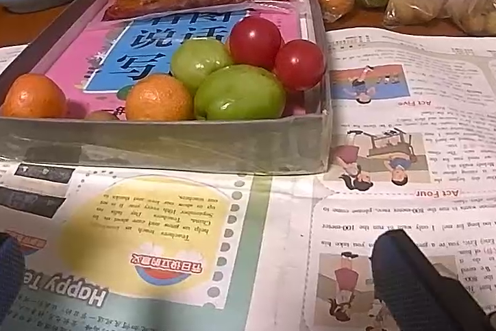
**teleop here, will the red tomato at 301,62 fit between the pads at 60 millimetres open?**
yes

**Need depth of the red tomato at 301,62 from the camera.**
The depth is 0.225 metres.

